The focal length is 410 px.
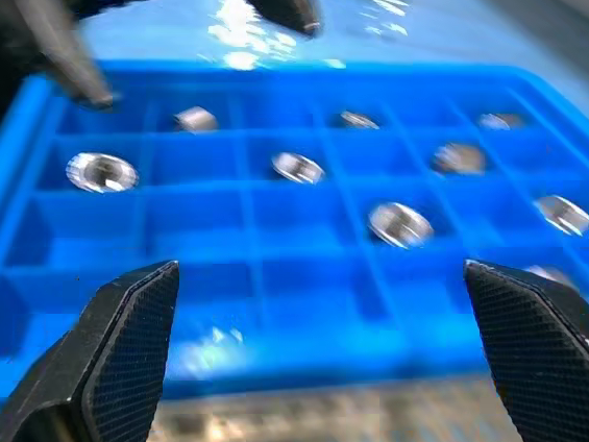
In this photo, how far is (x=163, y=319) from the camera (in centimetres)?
9.0

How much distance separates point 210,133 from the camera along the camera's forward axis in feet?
0.788

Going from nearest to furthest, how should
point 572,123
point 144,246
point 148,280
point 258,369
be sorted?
point 148,280, point 258,369, point 144,246, point 572,123

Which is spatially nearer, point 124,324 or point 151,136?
point 124,324

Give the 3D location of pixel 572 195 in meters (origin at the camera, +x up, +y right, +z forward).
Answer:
(0.016, 0.173, 0.264)

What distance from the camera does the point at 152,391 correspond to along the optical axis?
0.080 meters

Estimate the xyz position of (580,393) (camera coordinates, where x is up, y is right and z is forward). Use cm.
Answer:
(-2.7, 4.5, 6.7)

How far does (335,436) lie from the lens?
177 mm

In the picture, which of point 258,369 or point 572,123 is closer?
point 258,369

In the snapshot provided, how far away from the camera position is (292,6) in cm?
14.1

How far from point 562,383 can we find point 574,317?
0.011m

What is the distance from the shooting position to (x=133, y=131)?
26.7 centimetres

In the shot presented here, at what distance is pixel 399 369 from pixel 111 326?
11.4 centimetres

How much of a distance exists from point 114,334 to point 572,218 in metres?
0.263

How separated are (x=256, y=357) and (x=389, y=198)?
139 mm

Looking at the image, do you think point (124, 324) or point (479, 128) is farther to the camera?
point (479, 128)

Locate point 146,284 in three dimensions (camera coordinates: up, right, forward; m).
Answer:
(-0.013, -0.031, 0.083)

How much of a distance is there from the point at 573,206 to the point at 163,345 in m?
0.254

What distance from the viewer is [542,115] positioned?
0.297 meters

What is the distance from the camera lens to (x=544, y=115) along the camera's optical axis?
295 mm

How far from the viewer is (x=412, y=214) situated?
0.230 meters

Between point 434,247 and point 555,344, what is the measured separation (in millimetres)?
138

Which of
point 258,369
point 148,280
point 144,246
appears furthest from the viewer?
point 144,246
